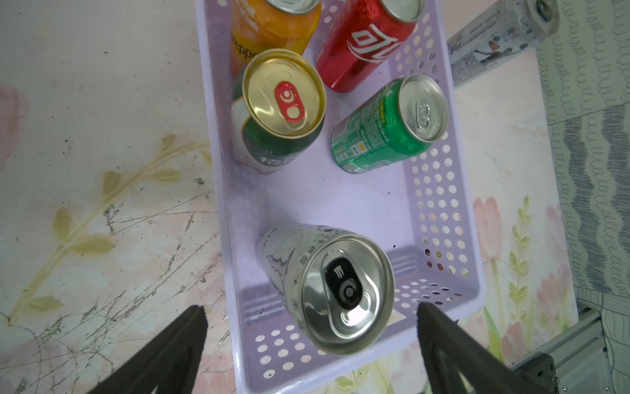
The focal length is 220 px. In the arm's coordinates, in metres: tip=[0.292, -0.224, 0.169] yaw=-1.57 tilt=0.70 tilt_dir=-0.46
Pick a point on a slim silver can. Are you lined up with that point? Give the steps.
Slim silver can: at (340, 289)
Where the gripper would land if lowered vertically: (305, 310)
Offset right in the image ≈ 0.019 m
Offset up in the image ≈ 0.007 m
Image right, in the arm's axes = (cos(yaw), sin(yaw)) = (cos(-1.57), sin(-1.57)) = (0.001, -1.000)
Image up, in the arm's axes = (-sin(yaw), cos(yaw)) = (1.000, 0.001)
Move = offset right * image right + offset up * image up = 0.019 * (0.001, -1.000) + 0.007 * (1.000, 0.001) = (0.007, -0.019) m
Target = tip + move = (0.292, -0.224) + (0.007, -0.019) = (0.299, -0.243) m
Distance to move = sqrt(0.007^2 + (-0.019)^2) = 0.02025 m
Lined up (within 0.02 m)? 0.02025 >= 0.02, so no
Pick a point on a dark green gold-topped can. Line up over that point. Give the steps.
Dark green gold-topped can: at (284, 92)
Where the gripper would land if lowered vertically: (305, 310)
Offset right in the image ≈ -0.005 m
Offset up in the image ≈ 0.114 m
Image right, in the arm's axes = (cos(yaw), sin(yaw)) = (cos(-1.57), sin(-1.57)) = (0.001, -1.000)
Image up, in the arm's axes = (-sin(yaw), cos(yaw)) = (1.000, 0.001)
Move = offset right * image right + offset up * image up = -0.005 * (0.001, -1.000) + 0.114 * (1.000, 0.001) = (0.114, 0.005) m
Target = tip + move = (0.292, -0.224) + (0.114, 0.005) = (0.406, -0.219) m
Distance to move = sqrt(0.114^2 + 0.005^2) = 0.114 m
Lined up already (within 0.02 m)? 0.114 >= 0.02, so no
